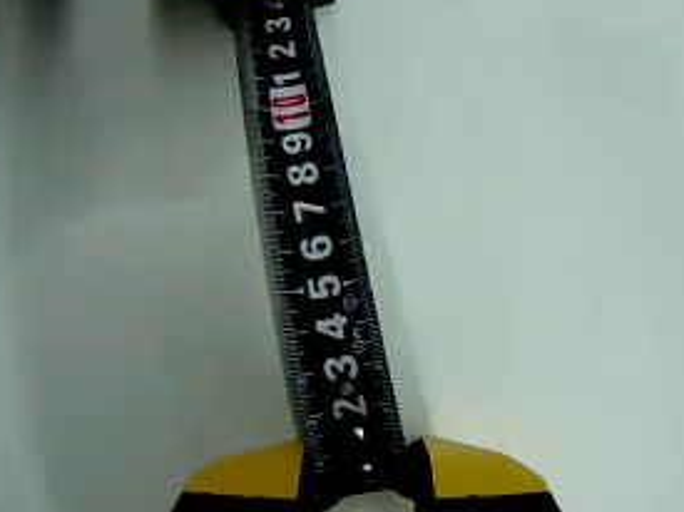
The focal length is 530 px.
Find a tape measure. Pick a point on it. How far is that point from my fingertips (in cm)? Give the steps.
Where the fingertips would meet: at (387, 434), depth ≈ 12.5 cm
Tape measure: at (327, 319), depth ≈ 12.0 cm
Ahead = object depth - fingertip depth = 12.0 - 12.5 = -0.5 cm
Right of the fingertips ≈ -1.5 cm
Down from the fingertips ≈ -3.3 cm
Straight-line distance = sqrt(ahead^2 + right^2 + down^2) = sqrt((-0.5)^2 + (-1.5)^2 + (-3.3)^2) = 3.7 cm
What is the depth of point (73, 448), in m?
0.126
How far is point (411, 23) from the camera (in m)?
0.161
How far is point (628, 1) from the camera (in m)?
0.162
